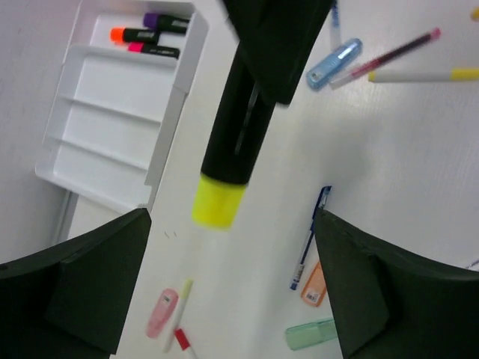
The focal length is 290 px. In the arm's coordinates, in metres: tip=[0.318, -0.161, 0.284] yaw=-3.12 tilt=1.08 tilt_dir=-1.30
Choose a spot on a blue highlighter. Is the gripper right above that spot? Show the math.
Blue highlighter: pixel (318, 76)
Going straight down, the gripper lands at: (321, 220)
Gap right in the picture ≈ 0.009 m
Gap up in the picture ≈ 0.197 m
Picture right, in the arm's axes = (cos(yaw), sin(yaw)) = (cos(-3.12), sin(-3.12)) = (-1.000, -0.022)
Picture up, in the arm's axes = (-sin(yaw), cos(yaw)) = (0.022, -1.000)
Move = gap right * picture right + gap up * picture up = 0.009 * (-1.000, -0.022) + 0.197 * (0.022, -1.000) = (-0.005, -0.197) m
New position = tip + move = (0.318, -0.161) + (-0.005, -0.197) = (0.313, -0.358) m
Distance to move = sqrt((-0.005)^2 + (-0.197)^2) = 0.197 m
Lined up (within 0.02 m)? 0.197 >= 0.02, so no
